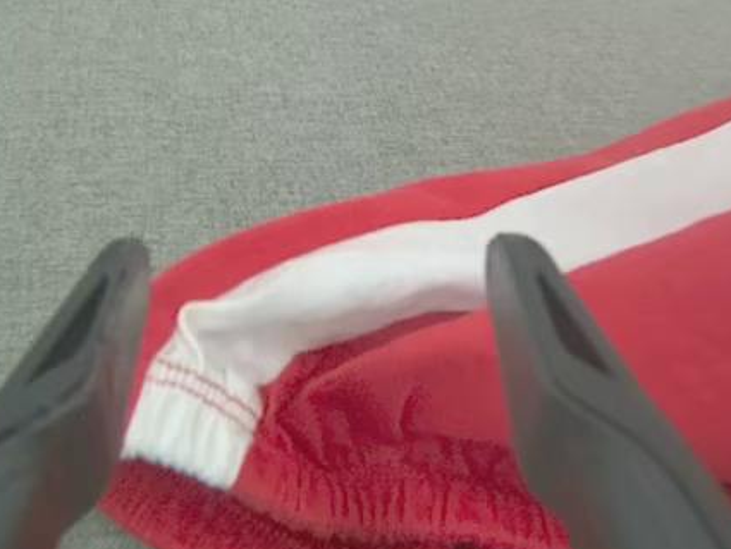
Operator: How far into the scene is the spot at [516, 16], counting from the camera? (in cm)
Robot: Approx. 31.5 cm
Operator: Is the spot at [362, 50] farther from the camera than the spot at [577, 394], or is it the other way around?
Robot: The spot at [362, 50]
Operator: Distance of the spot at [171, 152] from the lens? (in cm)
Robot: Approx. 22.1 cm
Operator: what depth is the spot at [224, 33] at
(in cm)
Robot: Approx. 26.9 cm
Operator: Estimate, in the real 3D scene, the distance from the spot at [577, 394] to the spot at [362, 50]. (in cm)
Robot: Approx. 20.8 cm
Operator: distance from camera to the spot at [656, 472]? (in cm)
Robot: Approx. 7.8 cm
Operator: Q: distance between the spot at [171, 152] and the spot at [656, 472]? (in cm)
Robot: Approx. 17.1 cm
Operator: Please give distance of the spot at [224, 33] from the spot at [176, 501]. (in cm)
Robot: Approx. 16.7 cm
